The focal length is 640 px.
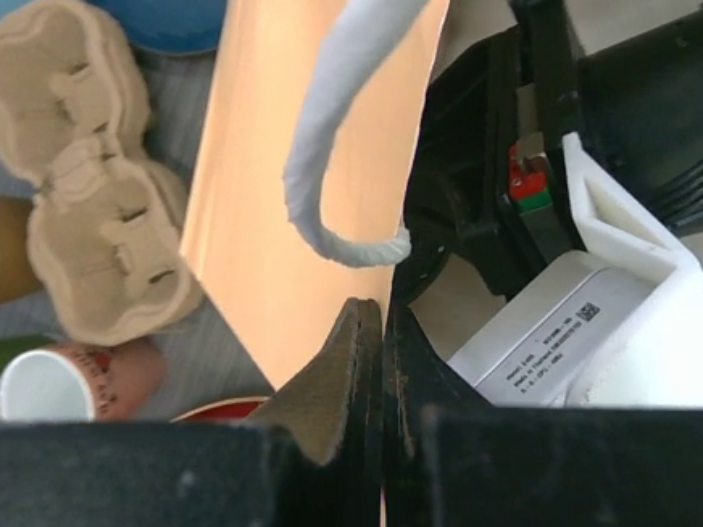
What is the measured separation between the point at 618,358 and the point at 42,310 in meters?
0.477

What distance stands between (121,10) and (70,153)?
100 millimetres

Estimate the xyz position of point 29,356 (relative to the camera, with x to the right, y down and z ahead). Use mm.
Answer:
(-191, 55, 391)

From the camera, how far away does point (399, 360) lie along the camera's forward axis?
4.07 inches

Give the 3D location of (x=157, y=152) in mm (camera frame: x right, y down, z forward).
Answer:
(-135, -78, 448)

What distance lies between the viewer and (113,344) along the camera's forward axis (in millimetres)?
399

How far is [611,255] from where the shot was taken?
0.373ft

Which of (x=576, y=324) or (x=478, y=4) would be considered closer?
(x=576, y=324)

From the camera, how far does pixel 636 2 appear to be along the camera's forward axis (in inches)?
13.07

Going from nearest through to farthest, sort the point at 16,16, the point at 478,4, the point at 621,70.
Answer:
the point at 621,70
the point at 478,4
the point at 16,16

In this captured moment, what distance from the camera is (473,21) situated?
0.362 m

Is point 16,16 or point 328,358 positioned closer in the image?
point 328,358

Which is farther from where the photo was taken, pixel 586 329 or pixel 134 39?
pixel 134 39

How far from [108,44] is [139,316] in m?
0.166

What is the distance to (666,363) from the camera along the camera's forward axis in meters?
0.099

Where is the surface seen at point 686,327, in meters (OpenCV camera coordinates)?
(0.054, 0.010, 0.099)

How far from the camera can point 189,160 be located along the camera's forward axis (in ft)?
1.448

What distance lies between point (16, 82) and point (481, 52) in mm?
342

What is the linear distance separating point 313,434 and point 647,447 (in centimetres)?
4.7

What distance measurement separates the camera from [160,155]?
1.468 feet

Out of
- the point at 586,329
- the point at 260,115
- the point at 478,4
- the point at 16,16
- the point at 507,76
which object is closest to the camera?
the point at 586,329

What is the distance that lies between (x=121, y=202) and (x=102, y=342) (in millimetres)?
89

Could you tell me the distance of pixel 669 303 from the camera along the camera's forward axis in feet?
0.319
